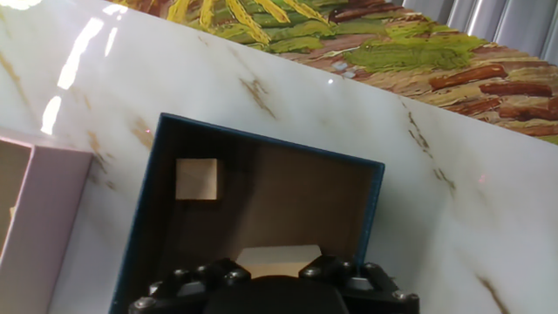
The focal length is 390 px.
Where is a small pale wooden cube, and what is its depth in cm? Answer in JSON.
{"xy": [198, 171], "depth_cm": 28.8}
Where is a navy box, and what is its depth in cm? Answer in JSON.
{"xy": [301, 190], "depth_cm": 31.3}
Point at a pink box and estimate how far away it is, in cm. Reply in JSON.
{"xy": [44, 167], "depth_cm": 26.6}
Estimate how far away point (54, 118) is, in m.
0.328
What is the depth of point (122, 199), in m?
0.322
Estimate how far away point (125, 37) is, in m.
0.329
